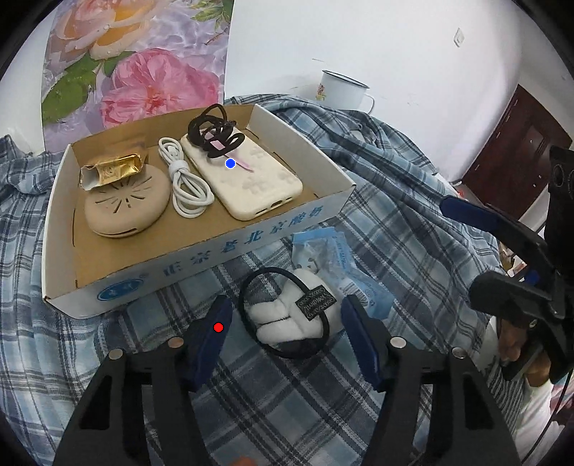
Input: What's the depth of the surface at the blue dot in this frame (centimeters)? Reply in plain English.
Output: That's 19.5 cm.
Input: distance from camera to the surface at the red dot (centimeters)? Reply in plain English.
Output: 8.8 cm, roughly.
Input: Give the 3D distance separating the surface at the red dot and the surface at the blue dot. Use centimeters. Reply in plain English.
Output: Best guess: 15.7 cm.
